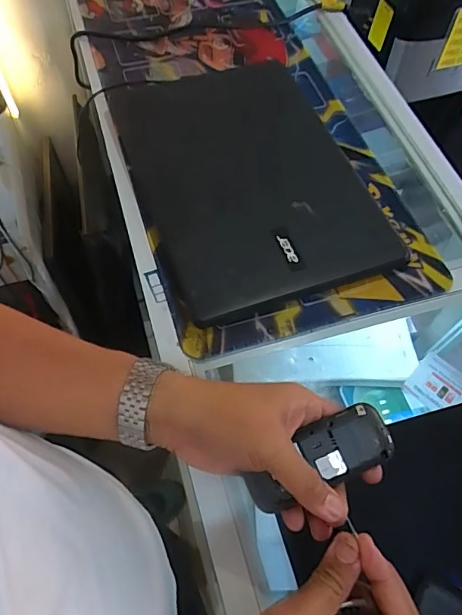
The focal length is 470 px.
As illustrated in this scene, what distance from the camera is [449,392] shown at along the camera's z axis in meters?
0.457

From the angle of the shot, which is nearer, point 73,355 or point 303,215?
point 73,355

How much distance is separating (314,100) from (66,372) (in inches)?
19.44

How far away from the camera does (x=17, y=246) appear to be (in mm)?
859

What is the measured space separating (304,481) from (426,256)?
1.103 feet

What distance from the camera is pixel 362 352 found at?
65.9cm

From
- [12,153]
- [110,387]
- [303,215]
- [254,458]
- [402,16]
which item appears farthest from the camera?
[12,153]

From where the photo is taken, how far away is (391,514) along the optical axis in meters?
0.404

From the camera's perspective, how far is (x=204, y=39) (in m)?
0.683

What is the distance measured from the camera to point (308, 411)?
1.103 ft

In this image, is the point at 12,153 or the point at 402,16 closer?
the point at 402,16

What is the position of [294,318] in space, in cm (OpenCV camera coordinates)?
(6.4, 1.2, 48.1)

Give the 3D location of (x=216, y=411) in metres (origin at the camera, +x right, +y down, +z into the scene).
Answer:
(-0.010, 0.069, 0.307)

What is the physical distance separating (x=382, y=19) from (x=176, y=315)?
815 millimetres

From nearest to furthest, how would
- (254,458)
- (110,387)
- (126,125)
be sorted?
1. (254,458)
2. (110,387)
3. (126,125)

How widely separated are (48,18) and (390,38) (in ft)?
2.362

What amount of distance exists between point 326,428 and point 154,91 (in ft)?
1.574

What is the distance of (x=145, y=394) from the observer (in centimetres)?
32.5

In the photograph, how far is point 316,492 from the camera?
299 millimetres

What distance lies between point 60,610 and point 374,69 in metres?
0.786

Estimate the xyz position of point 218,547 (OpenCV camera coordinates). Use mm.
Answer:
(-11, 196, 381)

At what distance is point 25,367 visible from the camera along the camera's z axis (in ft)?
1.150

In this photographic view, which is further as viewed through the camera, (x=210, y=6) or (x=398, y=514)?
(x=210, y=6)
